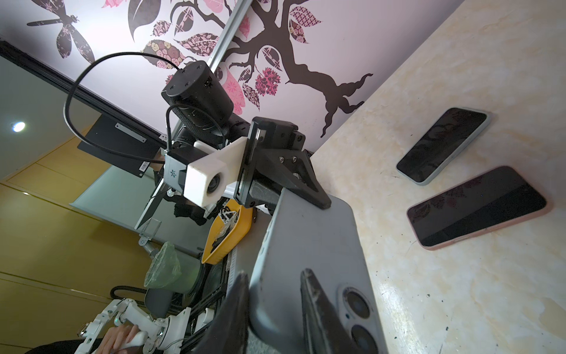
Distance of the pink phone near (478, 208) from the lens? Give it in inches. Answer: Maybe 11 in.
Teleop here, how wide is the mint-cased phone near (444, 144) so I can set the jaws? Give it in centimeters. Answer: About 7 cm.
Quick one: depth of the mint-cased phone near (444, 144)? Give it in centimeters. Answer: 36 cm or so.
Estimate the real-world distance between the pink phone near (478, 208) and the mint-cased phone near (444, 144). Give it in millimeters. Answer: The distance is about 126 mm.
